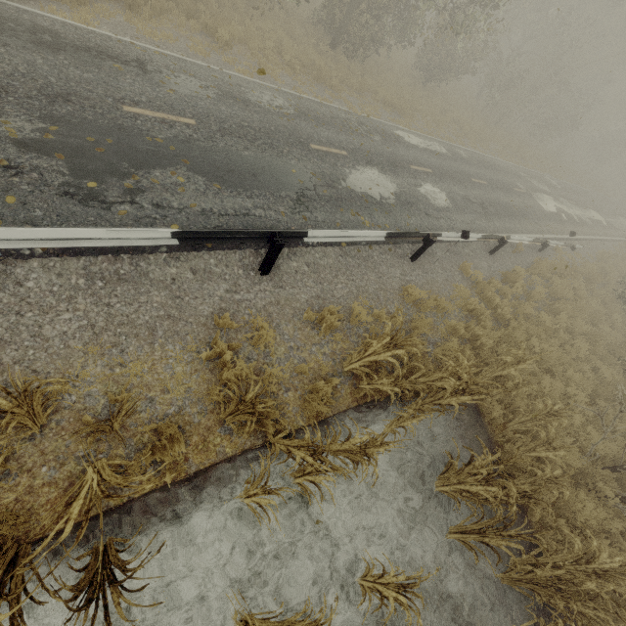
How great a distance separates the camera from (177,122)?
7348 millimetres

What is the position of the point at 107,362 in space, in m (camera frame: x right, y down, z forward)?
(-2.79, 0.67, 4.23)

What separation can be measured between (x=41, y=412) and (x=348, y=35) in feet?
71.9

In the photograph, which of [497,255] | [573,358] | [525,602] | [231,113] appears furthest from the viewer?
[497,255]

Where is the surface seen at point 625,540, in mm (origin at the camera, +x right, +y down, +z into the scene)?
(6899, 5021, 6910)

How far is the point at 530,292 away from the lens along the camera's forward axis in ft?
37.6

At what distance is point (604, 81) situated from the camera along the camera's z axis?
92.3 feet

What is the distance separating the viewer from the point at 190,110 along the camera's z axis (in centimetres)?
788

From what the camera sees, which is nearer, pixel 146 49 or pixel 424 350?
pixel 424 350

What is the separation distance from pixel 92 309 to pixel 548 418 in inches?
350

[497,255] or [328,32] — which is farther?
[328,32]

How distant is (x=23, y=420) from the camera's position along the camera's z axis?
3006mm

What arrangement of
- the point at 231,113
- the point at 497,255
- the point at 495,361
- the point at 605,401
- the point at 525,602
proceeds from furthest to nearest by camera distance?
the point at 497,255
the point at 605,401
the point at 231,113
the point at 495,361
the point at 525,602

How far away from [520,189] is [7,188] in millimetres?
23471

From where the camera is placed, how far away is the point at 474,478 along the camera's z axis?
5023 mm

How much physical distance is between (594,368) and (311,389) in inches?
457

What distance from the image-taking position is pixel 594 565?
15.5ft

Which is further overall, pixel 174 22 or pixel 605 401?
pixel 174 22

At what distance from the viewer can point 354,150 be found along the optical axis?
36.5ft

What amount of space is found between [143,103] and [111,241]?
4.79 meters

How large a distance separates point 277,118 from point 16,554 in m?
10.9

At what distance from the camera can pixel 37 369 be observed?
152 inches

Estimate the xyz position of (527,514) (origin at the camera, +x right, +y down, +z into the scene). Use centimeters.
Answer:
(433, 407, 631)
